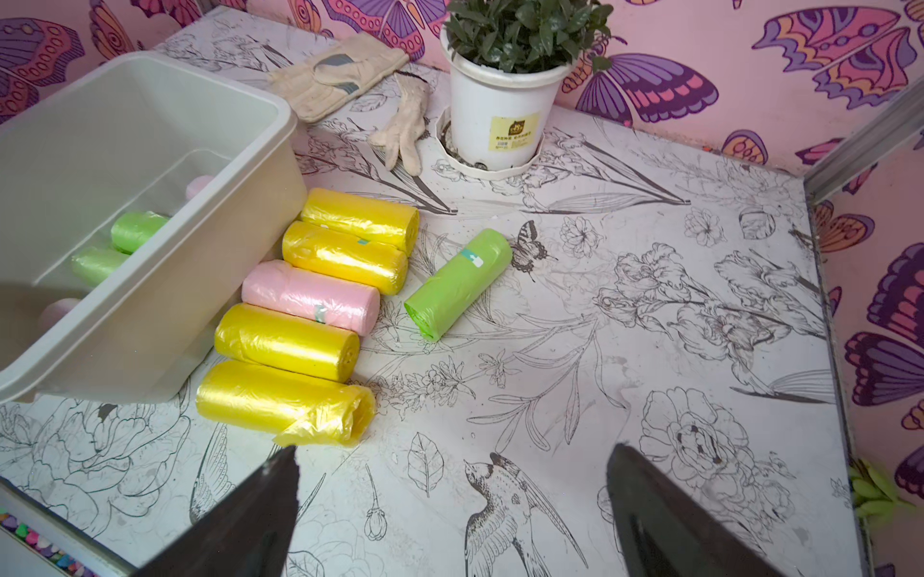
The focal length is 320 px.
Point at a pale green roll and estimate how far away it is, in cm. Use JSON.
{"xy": [94, 263], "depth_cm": 32.3}
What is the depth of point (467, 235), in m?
0.42
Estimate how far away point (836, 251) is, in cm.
46.1
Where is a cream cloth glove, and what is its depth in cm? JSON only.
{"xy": [405, 127], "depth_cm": 47.0}
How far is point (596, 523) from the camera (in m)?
0.28
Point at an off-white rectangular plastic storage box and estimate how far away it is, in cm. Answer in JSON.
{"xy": [107, 149], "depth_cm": 33.9}
